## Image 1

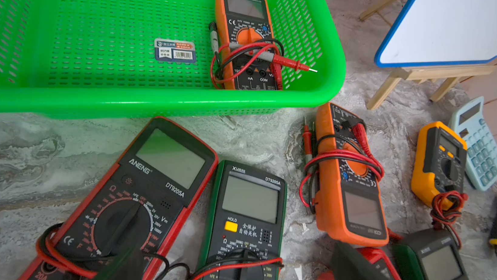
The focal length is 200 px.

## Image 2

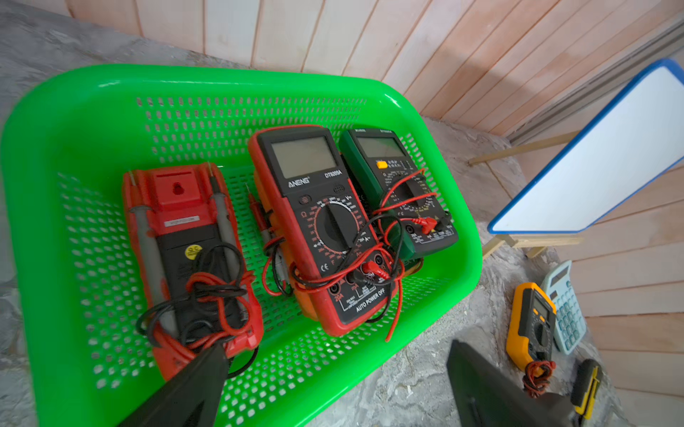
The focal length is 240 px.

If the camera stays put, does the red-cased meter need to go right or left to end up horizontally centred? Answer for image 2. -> right
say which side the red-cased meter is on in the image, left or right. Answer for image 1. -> right
